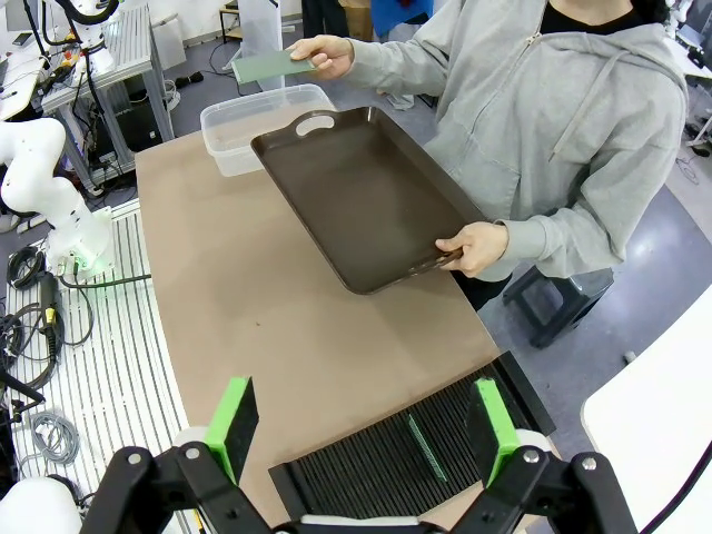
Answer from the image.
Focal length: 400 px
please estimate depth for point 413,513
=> About 57.2 cm
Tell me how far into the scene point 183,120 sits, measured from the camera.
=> About 228.6 cm
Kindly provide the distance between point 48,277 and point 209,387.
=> About 62.3 cm
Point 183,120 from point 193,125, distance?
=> About 10.5 cm
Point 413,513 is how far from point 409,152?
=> About 65.2 cm
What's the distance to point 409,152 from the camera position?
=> About 74.4 cm
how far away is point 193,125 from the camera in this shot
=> About 226.3 cm
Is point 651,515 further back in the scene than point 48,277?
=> No
